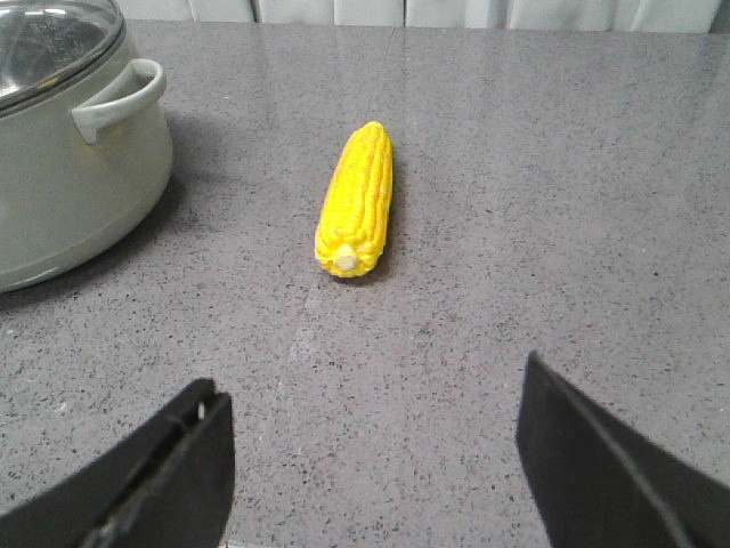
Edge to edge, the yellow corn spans 44 millimeters.
